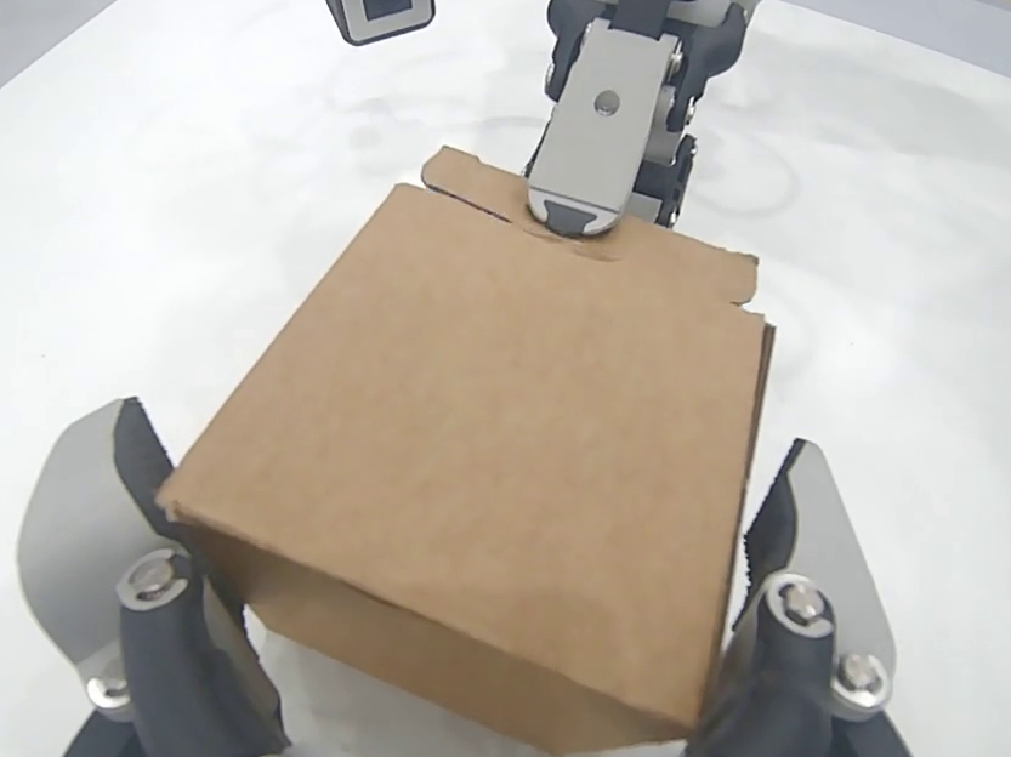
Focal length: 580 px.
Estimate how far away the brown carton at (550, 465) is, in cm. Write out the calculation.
True size: about 8.6 cm
Edge pixels: (264, 354), (738, 538)
Size in the image = sqrt((738 - 264)^2 + (538 - 354)^2) = 508 px
Distance = focal length * true size / size in the image = 580 * 8.6 / 508 = 9.8 cm
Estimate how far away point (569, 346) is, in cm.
10.6
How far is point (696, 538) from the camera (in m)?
0.092
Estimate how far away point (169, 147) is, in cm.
24.2
